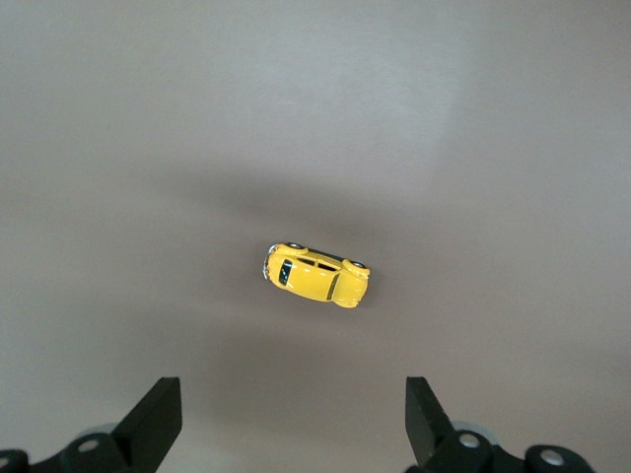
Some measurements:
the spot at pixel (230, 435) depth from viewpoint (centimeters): 47.0
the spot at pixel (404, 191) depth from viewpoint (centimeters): 38.5
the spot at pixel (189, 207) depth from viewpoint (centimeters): 39.3
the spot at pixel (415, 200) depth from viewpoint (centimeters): 38.7
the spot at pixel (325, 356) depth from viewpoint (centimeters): 43.8
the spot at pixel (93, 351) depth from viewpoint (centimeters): 44.0
